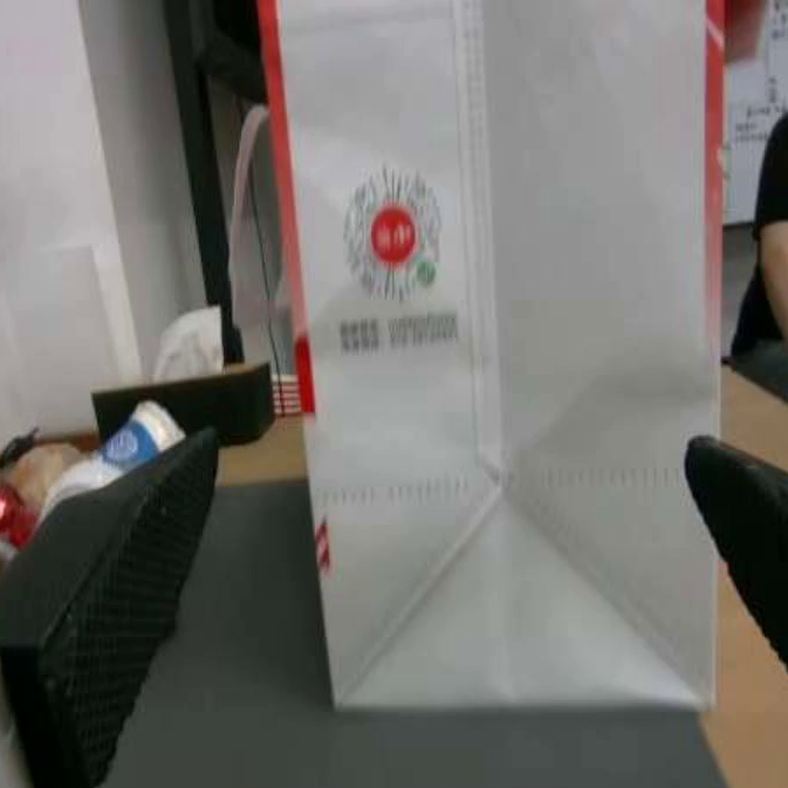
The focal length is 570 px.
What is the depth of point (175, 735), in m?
0.331
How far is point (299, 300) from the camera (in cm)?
26.5
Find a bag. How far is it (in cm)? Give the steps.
Position in the image: (505, 386)
Edges: (310, 357), (717, 351)
Span in pixels = √((717 - 310)² + (357 - 351)²) = 407 px
Actual span ≈ 18.1 cm
Depth = focal length · actual span / span in pixels = 570 · 18.1 / 407 = 25.3 cm
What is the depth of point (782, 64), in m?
2.137
